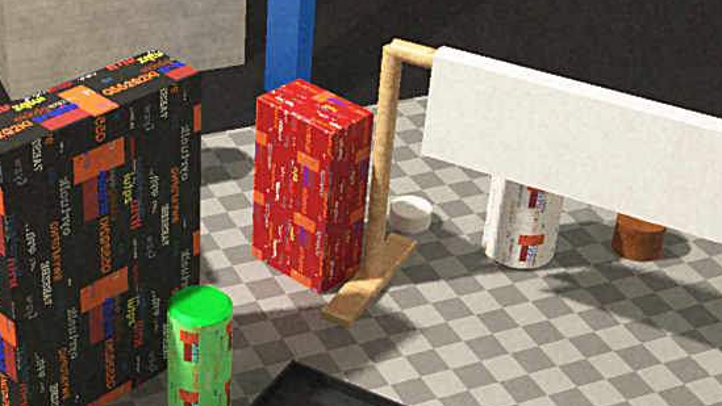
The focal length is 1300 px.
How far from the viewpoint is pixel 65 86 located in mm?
1006

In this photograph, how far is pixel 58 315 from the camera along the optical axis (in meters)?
1.029

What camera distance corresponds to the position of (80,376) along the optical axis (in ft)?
3.544

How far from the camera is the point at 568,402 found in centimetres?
117.6

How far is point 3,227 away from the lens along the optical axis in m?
0.948

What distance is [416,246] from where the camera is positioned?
1361mm

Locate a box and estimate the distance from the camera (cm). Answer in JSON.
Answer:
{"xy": [311, 184], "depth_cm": 123.1}

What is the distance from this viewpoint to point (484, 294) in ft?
4.283

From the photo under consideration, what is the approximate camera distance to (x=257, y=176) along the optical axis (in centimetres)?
127.9

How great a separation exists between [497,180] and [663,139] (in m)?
0.255

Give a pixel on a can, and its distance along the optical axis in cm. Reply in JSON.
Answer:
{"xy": [199, 363], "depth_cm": 103.8}

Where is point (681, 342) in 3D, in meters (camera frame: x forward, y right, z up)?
(1.265, 0.306, -0.133)

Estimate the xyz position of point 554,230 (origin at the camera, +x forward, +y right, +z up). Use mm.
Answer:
(1334, 195, -28)
